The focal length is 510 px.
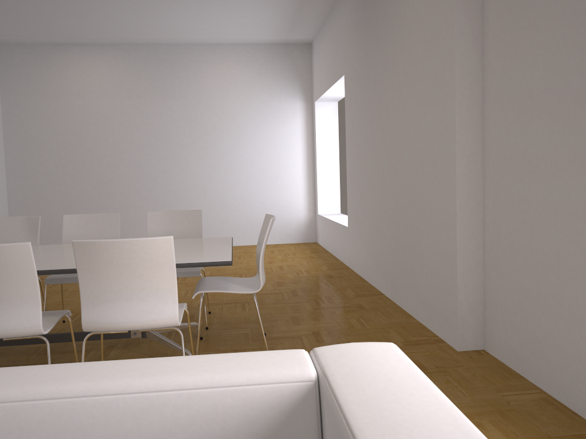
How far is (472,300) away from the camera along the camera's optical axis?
11.0 feet

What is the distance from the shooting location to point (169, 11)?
6.93 meters

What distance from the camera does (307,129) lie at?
8949 millimetres

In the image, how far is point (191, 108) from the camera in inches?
342

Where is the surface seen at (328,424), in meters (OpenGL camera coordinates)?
(0.06, -0.35, -0.83)

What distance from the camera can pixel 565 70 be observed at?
97.1 inches

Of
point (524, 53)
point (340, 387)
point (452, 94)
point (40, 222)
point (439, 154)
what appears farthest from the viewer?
point (40, 222)

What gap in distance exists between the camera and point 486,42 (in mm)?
3204

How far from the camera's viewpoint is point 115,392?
86 cm

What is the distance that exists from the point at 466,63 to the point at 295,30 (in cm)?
523

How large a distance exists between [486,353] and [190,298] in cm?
290

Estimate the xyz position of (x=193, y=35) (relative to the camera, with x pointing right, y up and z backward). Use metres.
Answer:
(-1.59, 2.78, -8.12)

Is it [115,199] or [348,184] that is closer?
[348,184]

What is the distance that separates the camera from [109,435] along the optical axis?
84 cm

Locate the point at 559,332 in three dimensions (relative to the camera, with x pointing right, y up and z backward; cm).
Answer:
(136, -63, -259)

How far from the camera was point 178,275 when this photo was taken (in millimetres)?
3987

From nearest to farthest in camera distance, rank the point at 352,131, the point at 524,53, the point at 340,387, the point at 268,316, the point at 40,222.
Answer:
the point at 340,387
the point at 524,53
the point at 268,316
the point at 352,131
the point at 40,222

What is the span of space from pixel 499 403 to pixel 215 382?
2.21 meters

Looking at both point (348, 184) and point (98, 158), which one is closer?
point (348, 184)

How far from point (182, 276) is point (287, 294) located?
1473mm

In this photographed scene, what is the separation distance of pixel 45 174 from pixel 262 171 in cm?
364

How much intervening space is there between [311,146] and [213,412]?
8249 millimetres

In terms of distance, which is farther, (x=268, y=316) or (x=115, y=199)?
(x=115, y=199)
